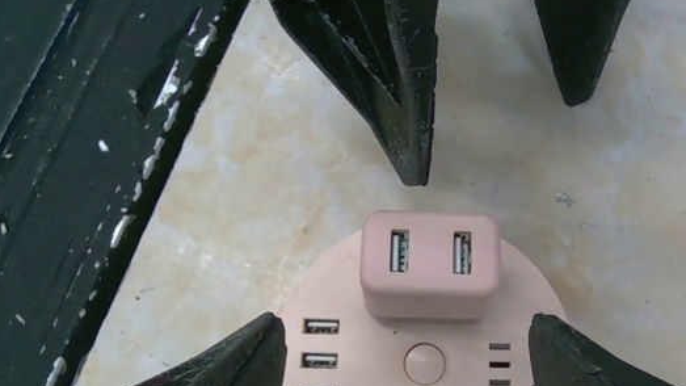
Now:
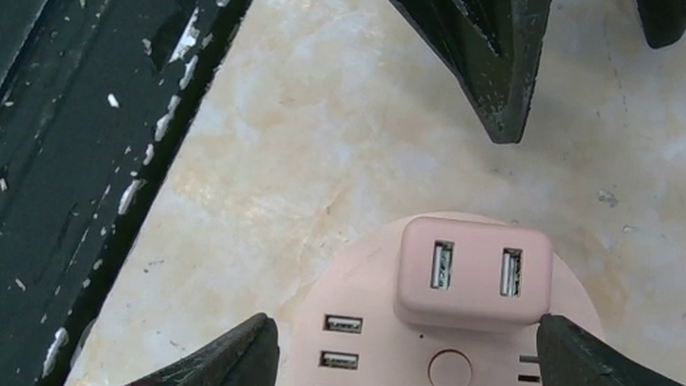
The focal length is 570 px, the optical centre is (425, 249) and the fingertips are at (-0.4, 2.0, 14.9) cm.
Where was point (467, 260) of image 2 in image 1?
[421, 245]
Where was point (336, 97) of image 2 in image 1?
[307, 129]
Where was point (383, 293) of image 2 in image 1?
[357, 294]
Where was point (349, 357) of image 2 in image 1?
[329, 357]
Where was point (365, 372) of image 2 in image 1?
[344, 370]
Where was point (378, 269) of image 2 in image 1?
[351, 273]
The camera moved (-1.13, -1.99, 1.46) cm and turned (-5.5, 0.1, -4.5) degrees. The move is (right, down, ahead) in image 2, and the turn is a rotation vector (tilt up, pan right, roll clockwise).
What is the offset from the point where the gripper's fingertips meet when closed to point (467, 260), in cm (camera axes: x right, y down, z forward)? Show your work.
Same point in image 1: (421, 245)
Lens distortion: small
With the camera's turn undone = (421, 245) rotated by (5.5, -0.1, 4.5) degrees = (422, 190)
Shift in y = 190 − 260 = -70 px
Pixels from centre = 190 − 249 = -59 px
Depth = (focal length × move down − pixels from centre × move ahead) / shift = (570 × (-1.99) − (-59) × 1.46) / (-70) = (-1134.3 − (-86.14)) / (-70) = -1048.16 / (-70) = 15.0 cm
Right of the camera = (x − centre x) × depth / focal length = (467 − 425) × 15.0 / 570 = 1.1 cm
Down from the camera = (y − centre y) × depth / focal length = (260 − 249) × 15.0 / 570 = 0.3 cm
Offset = (right, down, depth) − fingertips = (1.1, 0.3, 15.0) − (-0.4, 2.0, 14.9) = (1.5, -1.7, 0.1) cm
Is that point where the fingertips would close? maybe
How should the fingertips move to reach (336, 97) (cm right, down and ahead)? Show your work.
Same point in image 1: (307, 129)
Lens distortion: small
With the camera's turn undone = (307, 129) rotated by (5.5, -0.1, 4.5) degrees = (315, 61)
Shift in y = 61 − 97 = -36 px
Pixels from centre = 61 − 249 = -188 px
Depth = (focal length × move down − pixels from centre × move ahead) / shift = (570 × (-1.99) − (-188) × 1.46) / (-36) = (-1134.3 − (-274.48)) / (-36) = -859.82 / (-36) = 23.9 cm
Right of the camera = (x − centre x) × depth / focal length = (336 − 425) × 23.9 / 570 = -3.7 cm
Down from the camera = (y − centre y) × depth / focal length = (97 − 249) × 23.9 / 570 = -6.4 cm
Offset = (right, down, depth) − fingertips = (-3.7, -6.4, 23.9) − (-0.4, 2.0, 14.9) = (-3.3, -8.4, 9.0) cm
Is that point where the fingertips would close? no
